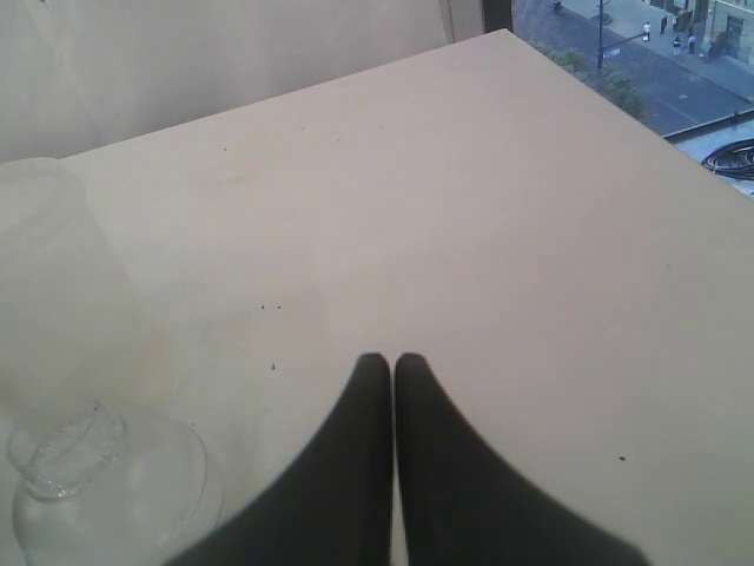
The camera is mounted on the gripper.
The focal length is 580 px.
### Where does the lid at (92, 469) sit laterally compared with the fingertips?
5.0 in to the left

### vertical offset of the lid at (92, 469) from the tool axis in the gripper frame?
4.2 in down

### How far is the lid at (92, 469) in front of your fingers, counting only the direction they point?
4.5 in

